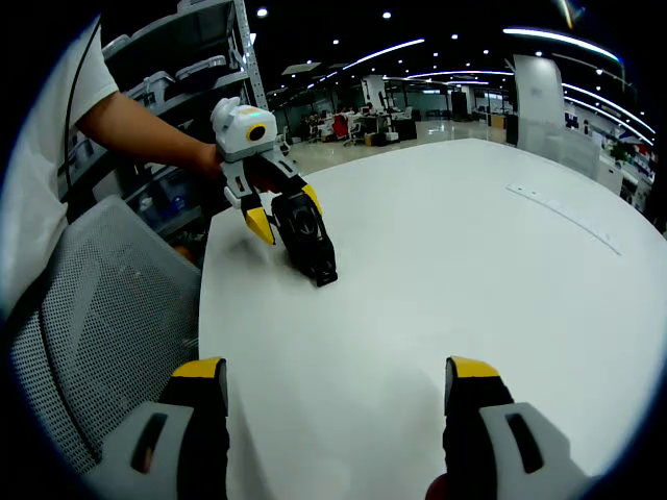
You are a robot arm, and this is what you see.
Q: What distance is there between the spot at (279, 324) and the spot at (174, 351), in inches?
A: 5.3 inches
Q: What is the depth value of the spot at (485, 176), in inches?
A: 15.6 inches
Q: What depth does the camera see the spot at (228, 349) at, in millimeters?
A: 185 millimeters
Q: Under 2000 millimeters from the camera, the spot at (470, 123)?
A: no
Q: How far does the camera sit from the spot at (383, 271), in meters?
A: 0.233 meters
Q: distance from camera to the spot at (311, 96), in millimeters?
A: 4886 millimeters
